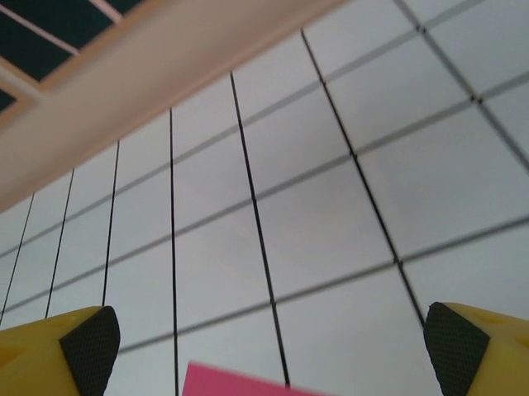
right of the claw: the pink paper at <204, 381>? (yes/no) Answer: no
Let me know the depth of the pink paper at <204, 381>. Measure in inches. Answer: 10.2
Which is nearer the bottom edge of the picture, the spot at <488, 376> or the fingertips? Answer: the spot at <488, 376>
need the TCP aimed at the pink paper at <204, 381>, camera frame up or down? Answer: down
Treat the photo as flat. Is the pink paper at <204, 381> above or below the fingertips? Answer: below
